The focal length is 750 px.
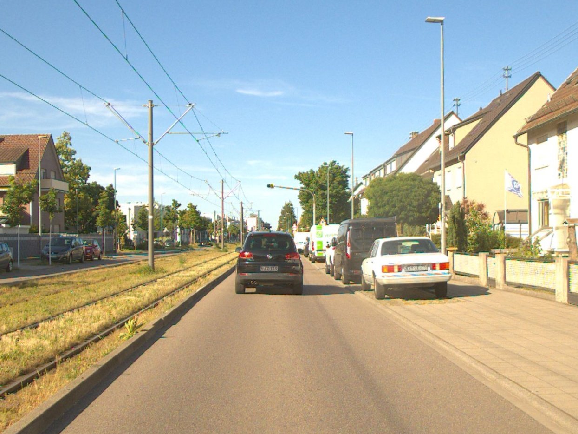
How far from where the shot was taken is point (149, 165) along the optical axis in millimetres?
32352

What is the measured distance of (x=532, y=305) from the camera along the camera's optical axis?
1520 centimetres

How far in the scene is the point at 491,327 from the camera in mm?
12102

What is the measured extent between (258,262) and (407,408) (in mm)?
12860

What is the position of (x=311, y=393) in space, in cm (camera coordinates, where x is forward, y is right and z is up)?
(727, 22, -163)

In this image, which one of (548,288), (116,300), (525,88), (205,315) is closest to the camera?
(205,315)

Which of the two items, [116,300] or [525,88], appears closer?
[116,300]

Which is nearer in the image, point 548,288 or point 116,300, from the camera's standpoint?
point 116,300

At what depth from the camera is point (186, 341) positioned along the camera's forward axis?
35.5 ft

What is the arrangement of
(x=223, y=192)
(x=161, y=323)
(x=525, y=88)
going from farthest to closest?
(x=223, y=192)
(x=525, y=88)
(x=161, y=323)

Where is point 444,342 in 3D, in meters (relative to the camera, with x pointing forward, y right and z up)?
(10.73, 2.23, -1.71)

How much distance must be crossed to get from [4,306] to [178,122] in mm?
17449

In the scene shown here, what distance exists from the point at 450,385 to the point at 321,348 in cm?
274

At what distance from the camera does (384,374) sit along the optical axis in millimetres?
8247

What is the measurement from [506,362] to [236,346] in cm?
365

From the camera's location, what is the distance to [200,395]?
7.13 metres

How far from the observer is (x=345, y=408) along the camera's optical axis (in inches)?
263

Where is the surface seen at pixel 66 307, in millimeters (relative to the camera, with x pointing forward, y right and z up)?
(16258, -4851, -1880)

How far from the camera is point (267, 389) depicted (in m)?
7.46

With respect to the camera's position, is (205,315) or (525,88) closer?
(205,315)

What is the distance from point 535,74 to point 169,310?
124ft

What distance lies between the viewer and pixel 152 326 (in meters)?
11.6

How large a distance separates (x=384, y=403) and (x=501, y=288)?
1398 centimetres
